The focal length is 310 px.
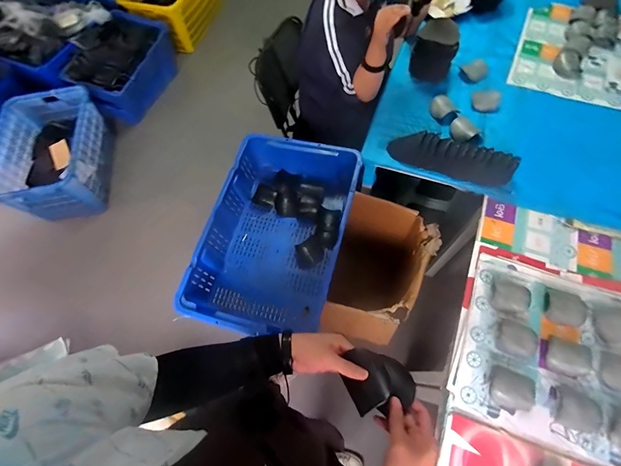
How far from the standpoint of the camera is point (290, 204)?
1.175 m

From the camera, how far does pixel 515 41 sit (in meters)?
1.288

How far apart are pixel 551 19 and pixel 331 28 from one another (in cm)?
106.1

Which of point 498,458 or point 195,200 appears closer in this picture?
point 498,458

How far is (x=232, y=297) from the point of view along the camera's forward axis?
1.063 meters

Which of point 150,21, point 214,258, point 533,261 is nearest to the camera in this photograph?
point 533,261

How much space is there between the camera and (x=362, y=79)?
1.063 meters

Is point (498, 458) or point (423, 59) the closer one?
point (498, 458)

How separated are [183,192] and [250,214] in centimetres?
123.0

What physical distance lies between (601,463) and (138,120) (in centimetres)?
277.2

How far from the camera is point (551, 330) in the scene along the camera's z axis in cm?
79.7

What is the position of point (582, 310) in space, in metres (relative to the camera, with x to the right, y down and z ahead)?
(0.704, 0.200, 0.799)

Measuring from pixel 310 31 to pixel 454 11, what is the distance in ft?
2.354

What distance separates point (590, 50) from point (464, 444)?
5.027 ft

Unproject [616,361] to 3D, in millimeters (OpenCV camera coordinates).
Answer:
(743, 313, 747)

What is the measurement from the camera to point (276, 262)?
1.095 meters

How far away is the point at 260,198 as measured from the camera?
3.998 feet

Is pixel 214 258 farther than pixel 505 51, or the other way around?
pixel 505 51

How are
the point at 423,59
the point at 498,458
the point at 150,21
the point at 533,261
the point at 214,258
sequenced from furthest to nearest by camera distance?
the point at 150,21 > the point at 423,59 > the point at 214,258 > the point at 533,261 > the point at 498,458

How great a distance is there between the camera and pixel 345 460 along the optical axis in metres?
1.327

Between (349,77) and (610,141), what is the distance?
2.916ft

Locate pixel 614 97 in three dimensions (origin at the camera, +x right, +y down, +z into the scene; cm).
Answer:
(110.1, -49.0, 111.8)

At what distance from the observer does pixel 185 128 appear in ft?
6.789
